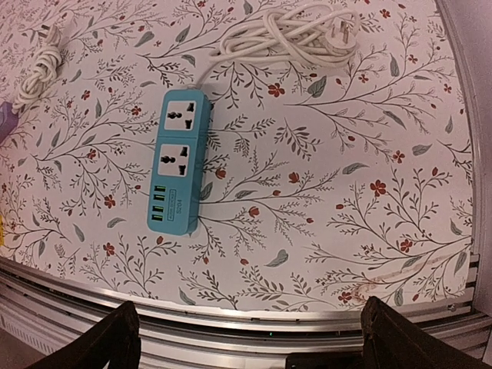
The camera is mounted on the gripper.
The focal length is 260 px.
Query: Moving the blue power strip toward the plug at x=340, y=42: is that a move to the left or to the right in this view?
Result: right
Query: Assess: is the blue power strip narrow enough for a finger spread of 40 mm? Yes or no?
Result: no
